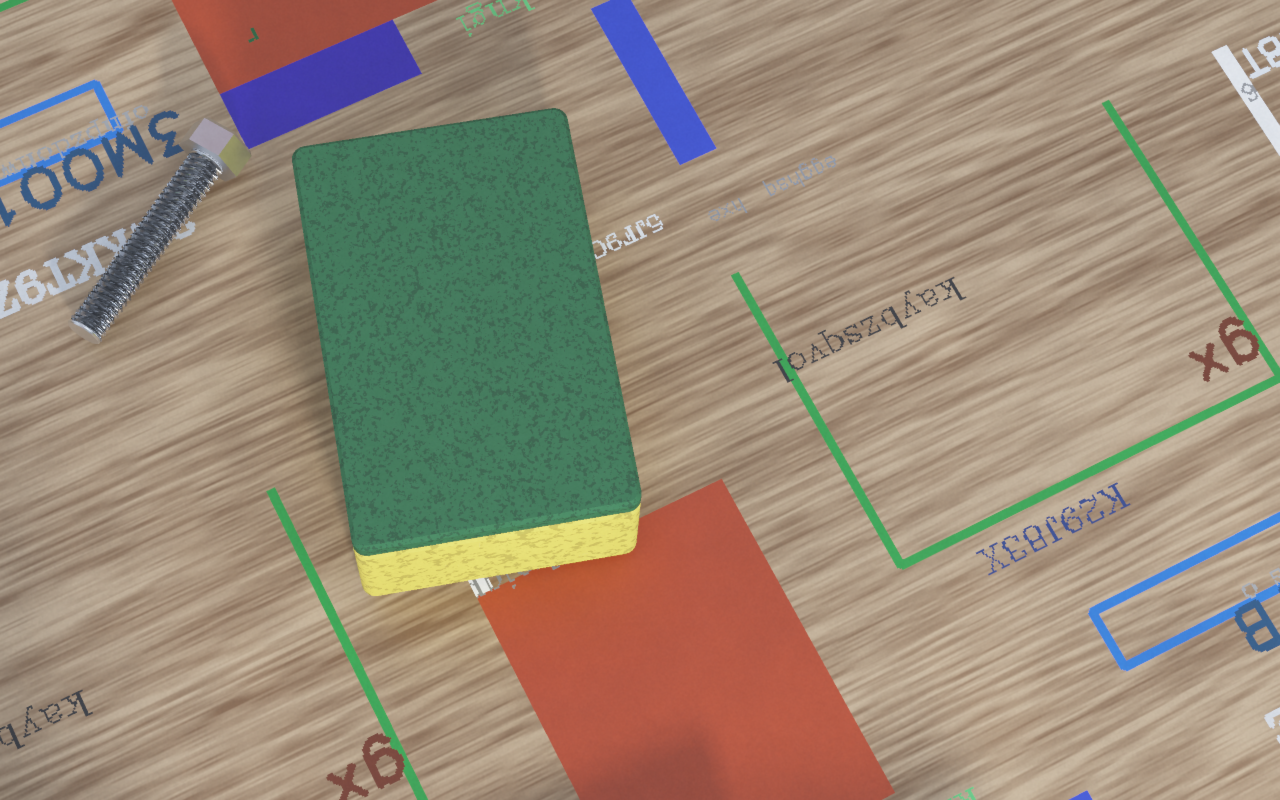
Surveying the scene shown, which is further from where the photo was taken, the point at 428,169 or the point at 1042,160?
the point at 1042,160

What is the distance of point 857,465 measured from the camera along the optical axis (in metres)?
0.658

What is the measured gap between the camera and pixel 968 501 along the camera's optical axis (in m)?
0.656

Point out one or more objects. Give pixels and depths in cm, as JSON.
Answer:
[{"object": "bolt", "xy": [161, 224], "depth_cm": 66.3}]

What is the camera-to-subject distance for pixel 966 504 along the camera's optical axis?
0.656m

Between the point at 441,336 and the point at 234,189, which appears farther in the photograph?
the point at 234,189

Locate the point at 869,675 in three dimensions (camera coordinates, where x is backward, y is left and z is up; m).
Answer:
(-0.639, -0.056, -0.068)

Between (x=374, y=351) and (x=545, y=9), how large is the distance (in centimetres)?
12.9

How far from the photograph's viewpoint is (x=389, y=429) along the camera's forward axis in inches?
24.19

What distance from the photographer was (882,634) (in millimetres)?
643

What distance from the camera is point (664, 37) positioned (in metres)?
0.699

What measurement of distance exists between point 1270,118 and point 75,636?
341 millimetres

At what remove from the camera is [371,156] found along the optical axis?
25.17 inches

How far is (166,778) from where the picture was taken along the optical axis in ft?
2.048

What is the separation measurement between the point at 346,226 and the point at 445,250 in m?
0.025

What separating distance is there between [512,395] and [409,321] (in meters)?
0.031

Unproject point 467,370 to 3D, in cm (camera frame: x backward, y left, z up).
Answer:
(-62.0, 4.1, 0.7)
